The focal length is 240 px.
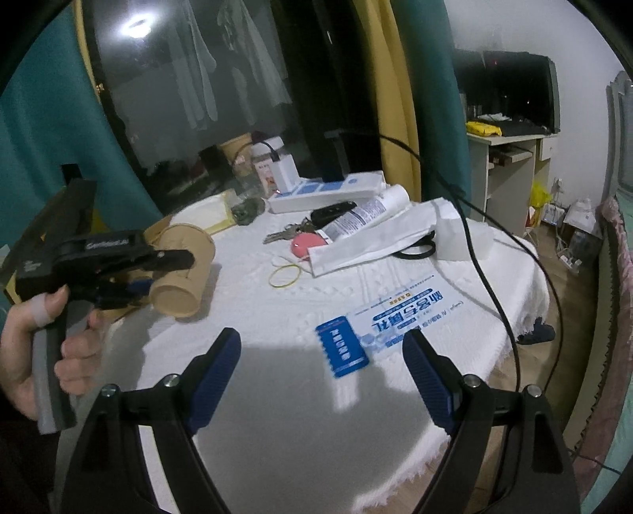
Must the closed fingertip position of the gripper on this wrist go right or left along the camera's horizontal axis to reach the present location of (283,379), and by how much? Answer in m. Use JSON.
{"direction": "left", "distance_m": 0.030}

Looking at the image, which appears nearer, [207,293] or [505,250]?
[505,250]

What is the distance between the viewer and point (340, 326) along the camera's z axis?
0.198 metres

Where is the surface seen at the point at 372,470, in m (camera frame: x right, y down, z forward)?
(0.031, 0.125, 0.105)

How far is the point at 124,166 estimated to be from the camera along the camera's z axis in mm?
345

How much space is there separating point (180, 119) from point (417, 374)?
110.1 cm

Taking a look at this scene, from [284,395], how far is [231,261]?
0.224 meters

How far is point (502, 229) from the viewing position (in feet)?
0.682

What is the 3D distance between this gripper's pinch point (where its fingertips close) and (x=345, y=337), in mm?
66

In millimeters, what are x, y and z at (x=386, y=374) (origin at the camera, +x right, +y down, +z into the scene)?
(47, 78, 155)

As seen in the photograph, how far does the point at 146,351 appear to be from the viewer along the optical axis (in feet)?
0.762

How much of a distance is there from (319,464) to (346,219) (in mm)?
259

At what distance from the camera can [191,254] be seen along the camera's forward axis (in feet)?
0.717

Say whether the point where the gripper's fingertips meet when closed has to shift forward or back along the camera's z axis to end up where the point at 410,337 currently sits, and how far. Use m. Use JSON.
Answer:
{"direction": "back", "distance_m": 0.025}

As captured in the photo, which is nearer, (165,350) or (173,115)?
(165,350)

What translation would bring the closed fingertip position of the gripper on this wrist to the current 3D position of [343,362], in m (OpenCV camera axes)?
(0.016, 0.037, 0.042)

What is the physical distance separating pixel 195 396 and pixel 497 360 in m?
0.198

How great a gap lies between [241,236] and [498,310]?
0.368 m

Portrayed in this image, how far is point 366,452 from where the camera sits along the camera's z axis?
0.380 feet

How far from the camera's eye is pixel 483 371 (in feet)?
0.439

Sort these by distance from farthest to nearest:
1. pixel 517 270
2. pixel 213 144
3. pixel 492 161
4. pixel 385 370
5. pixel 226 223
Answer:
pixel 213 144 > pixel 492 161 > pixel 226 223 > pixel 517 270 > pixel 385 370

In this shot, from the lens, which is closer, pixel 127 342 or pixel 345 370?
pixel 345 370

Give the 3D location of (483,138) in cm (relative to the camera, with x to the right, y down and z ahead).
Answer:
(54.8, -42.7, 60.0)

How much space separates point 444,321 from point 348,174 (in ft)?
0.971

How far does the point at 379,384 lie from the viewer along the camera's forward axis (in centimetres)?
15.0

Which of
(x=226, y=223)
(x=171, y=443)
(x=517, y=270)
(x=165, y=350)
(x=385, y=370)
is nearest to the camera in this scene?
(x=171, y=443)

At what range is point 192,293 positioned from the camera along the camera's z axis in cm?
21.3
